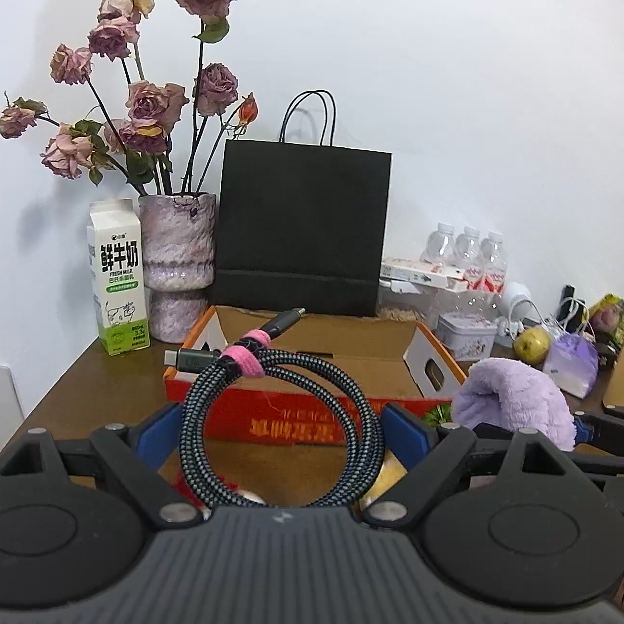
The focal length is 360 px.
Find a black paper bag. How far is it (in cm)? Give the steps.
Pixel: (303, 213)
Endpoints: (217, 219), (383, 237)
Apparent size = √((383 - 217)² + (237 - 219)²) = 167 px
Real size ≈ 24.9 cm
Distance = focal length · real size / apparent size = 360 · 24.9 / 167 = 53.7 cm
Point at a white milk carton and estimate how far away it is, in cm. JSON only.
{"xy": [113, 224], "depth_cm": 46.3}
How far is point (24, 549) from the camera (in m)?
0.038
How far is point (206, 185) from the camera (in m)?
0.605
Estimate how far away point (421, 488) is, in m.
0.066
